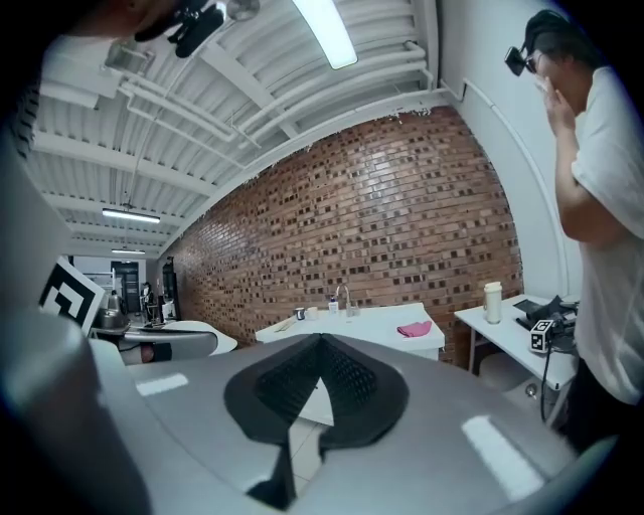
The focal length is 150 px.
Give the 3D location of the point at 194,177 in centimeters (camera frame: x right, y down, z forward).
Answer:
(-202.8, -124.2, 177.4)

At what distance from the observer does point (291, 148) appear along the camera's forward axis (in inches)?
55.56

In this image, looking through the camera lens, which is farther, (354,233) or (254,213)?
(254,213)

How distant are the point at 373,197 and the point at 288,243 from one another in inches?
33.30

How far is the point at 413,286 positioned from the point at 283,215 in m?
1.283

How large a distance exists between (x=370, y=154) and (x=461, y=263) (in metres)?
1.121

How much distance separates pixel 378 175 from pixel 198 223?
9.355 ft

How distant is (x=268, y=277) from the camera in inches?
57.36

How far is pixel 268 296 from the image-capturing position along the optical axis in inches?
56.87

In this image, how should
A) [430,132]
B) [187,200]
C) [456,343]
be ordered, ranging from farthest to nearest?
[187,200] → [430,132] → [456,343]

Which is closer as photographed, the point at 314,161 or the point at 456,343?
the point at 456,343

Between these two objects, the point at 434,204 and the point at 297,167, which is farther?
the point at 297,167

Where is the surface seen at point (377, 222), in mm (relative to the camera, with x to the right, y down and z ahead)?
(398, -258, 1093)

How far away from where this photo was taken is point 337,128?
1261mm

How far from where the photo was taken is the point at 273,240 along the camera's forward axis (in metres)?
1.459

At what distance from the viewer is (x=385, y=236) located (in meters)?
1.066

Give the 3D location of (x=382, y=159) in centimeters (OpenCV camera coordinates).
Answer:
(48.4, -81.8, 109.8)

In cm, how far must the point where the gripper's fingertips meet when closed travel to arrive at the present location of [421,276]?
108.8

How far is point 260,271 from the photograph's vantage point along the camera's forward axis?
150.5 cm

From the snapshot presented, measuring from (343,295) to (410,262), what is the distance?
552 millimetres

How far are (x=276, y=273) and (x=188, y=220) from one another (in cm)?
255.5

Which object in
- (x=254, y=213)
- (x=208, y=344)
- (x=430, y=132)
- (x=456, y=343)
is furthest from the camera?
(x=254, y=213)

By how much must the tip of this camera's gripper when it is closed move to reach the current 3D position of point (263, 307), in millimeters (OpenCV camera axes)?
(-631, 467, 1358)

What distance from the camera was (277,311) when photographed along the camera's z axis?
1393 mm

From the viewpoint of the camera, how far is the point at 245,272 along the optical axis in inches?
62.77

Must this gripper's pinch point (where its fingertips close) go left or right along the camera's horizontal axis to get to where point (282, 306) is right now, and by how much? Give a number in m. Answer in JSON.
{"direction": "left", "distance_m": 0.397}

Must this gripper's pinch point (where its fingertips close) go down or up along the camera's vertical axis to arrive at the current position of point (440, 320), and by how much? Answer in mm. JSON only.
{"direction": "down", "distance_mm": 393}
